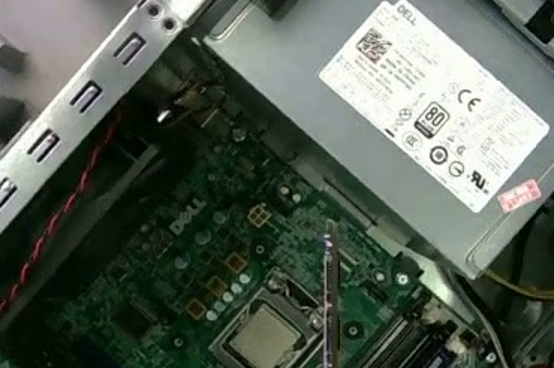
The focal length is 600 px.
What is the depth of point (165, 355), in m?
0.359
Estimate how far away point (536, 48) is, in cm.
21.7
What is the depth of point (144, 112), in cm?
24.2
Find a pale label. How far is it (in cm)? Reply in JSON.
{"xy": [418, 99], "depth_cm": 21.8}
